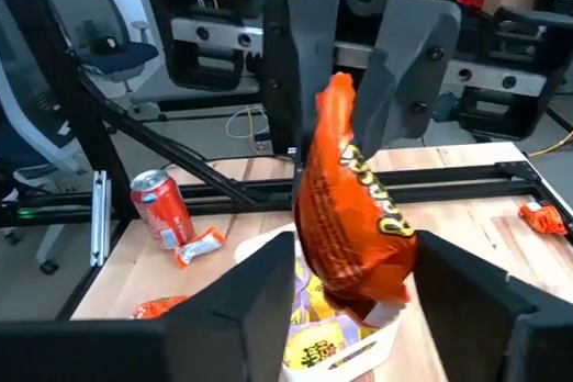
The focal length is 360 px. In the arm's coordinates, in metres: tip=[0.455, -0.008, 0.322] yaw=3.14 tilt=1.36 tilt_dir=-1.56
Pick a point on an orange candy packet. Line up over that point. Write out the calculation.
Orange candy packet: at (354, 228)
Spot straight below the gripper: (359, 244)
Offset right in the picture ~ -0.003 m
Offset up in the picture ~ -0.010 m (measured parallel to the ground, though from here the point appears above the landing spot)
Picture right, in the arm's axes = (cos(yaw), sin(yaw)) = (cos(3.14), sin(3.14)) = (-1.000, 0.002)
Picture up, in the arm's axes = (-sin(yaw), cos(yaw)) = (-0.002, -1.000)
Move = offset right * picture right + offset up * picture up = -0.003 * (-1.000, 0.002) + (-0.010) * (-0.002, -1.000) = (0.003, 0.010) m
New position = tip + move = (0.455, -0.008) + (0.003, 0.010) = (0.458, 0.002) m
Length of the move = sqrt(0.003**2 + 0.010**2) = 0.010 m
Lined up already (within 0.02 m)? 0.010 < 0.02, so yes
